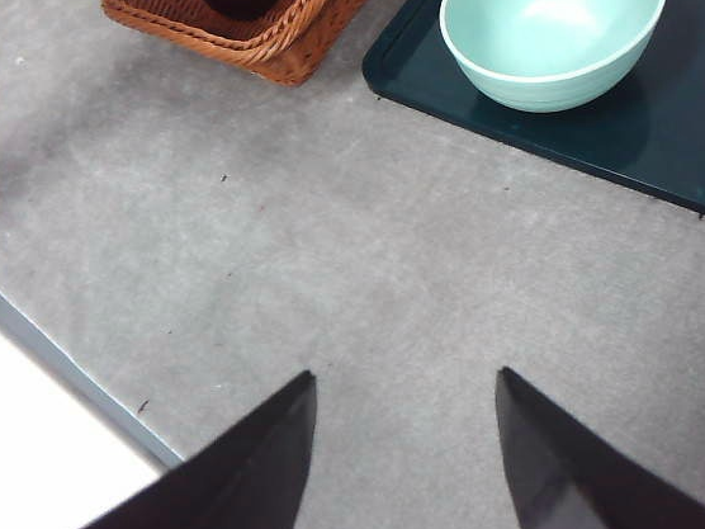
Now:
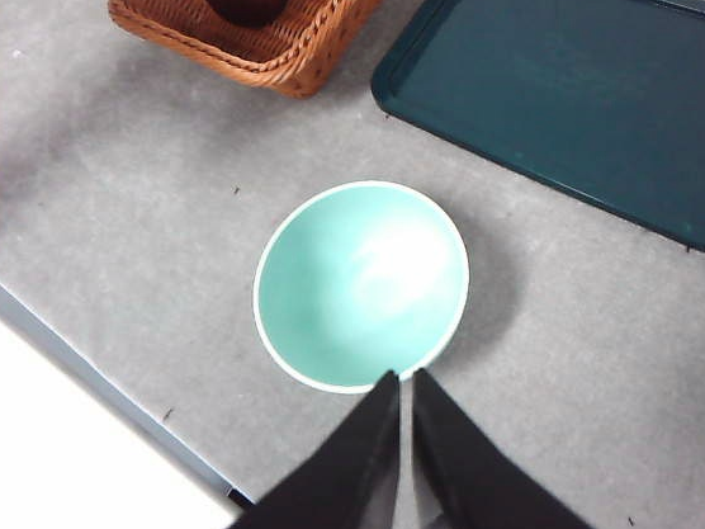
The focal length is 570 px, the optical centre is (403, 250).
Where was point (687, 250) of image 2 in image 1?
[700, 217]
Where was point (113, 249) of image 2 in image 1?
[98, 241]
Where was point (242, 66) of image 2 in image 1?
[227, 45]
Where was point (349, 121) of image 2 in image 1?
[340, 105]
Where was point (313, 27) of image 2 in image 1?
[298, 4]
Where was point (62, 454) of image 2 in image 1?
[33, 451]
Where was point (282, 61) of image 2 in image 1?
[266, 37]
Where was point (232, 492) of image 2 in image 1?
hidden
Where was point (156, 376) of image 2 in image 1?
[133, 367]
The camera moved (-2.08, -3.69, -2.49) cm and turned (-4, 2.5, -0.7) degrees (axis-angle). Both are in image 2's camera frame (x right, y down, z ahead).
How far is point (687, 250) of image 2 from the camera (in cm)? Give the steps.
Match in image 1: (700, 217)
Lens distortion: small
With the camera's turn undone = (700, 217) rotated by (4, -2.5, 0.7) degrees = (671, 181)
Disparity in y = 181 - 250 = -69 px
Pixels from centre = 181 - 250 = -69 px
Depth = (focal length * move down - pixels from centre * move ahead) / disparity = (570 * (-3.69) - (-69) * (-2.49)) / (-69) = (-2103.3 - 171.81) / (-69) = -2275.11 / (-69) = 33.0 cm
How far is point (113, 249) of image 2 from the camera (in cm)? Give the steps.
Match in image 1: (98, 241)
Lens distortion: small
With the camera's turn undone = (98, 241) rotated by (4, -2.5, 0.7) degrees = (64, 196)
Disparity in y = 196 - 249 = -53 px
Pixels from centre = 196 - 250 = -54 px
Depth = (focal length * move down - pixels from centre * move ahead) / disparity = (570 * (-3.69) - (-54) * (-2.49)) / (-53) = (-2103.3 - 134.46) / (-53) = -2237.76 / (-53) = 42.2 cm
